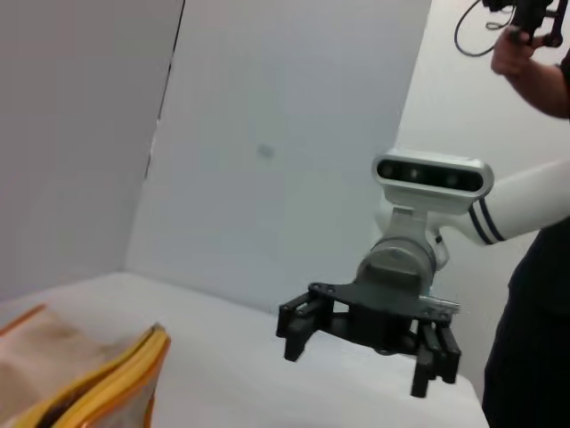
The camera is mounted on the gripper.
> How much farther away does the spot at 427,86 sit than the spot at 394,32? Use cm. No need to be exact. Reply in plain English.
About 85 centimetres further away.
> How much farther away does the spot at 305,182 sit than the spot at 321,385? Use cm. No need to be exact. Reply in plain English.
About 25 centimetres further away.
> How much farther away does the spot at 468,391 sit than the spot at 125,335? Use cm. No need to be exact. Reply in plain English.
About 11 centimetres further away.
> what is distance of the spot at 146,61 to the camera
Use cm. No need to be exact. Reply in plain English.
About 87 centimetres from the camera.
